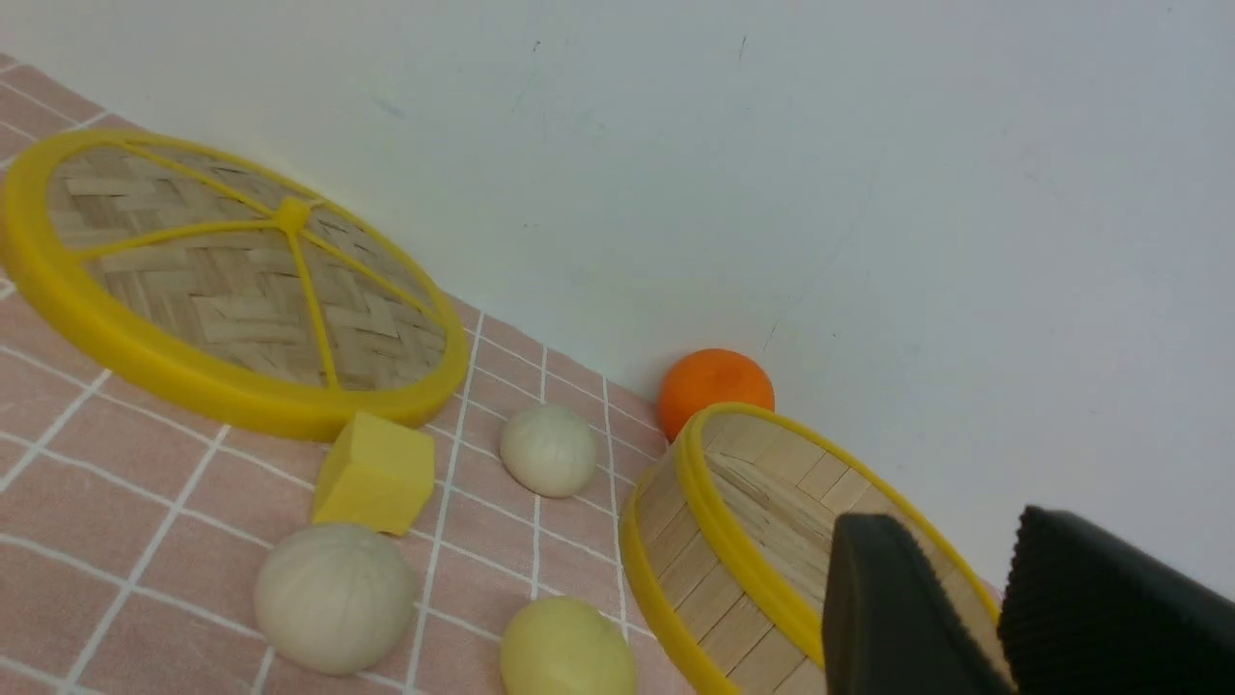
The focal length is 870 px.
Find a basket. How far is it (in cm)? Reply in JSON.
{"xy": [670, 551], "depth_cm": 42.8}
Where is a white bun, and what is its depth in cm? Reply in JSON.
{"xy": [333, 598], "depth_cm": 28.8}
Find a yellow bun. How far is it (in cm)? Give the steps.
Location: (566, 648)
Edges: (501, 645), (627, 645)
Apparent size = 627 - 501 = 126 px
True size ≈ 5.0 cm
Distance from the camera = focal length · true size / apparent size = 870 · 5.0 / 126 = 34.5 cm
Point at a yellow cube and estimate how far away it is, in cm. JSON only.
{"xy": [374, 472], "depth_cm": 34.1}
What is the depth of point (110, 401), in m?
0.336
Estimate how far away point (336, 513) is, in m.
0.348
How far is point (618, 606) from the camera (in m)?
0.425
